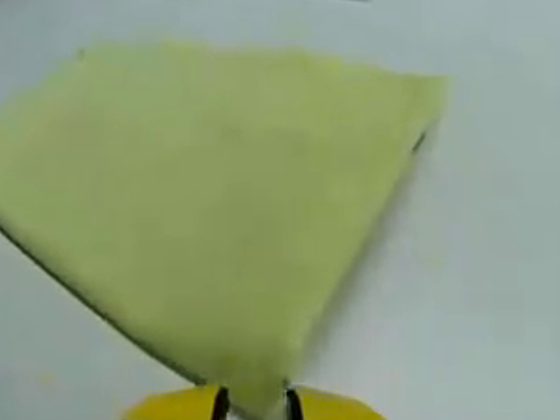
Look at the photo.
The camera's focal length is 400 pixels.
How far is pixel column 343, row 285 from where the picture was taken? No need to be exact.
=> 159 mm
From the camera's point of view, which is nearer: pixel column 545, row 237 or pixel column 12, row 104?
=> pixel column 545, row 237
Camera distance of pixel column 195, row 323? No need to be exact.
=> 145 mm
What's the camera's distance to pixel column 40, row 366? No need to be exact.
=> 146 mm
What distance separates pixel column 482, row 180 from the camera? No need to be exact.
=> 185 mm
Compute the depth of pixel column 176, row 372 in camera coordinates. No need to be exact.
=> 140 mm
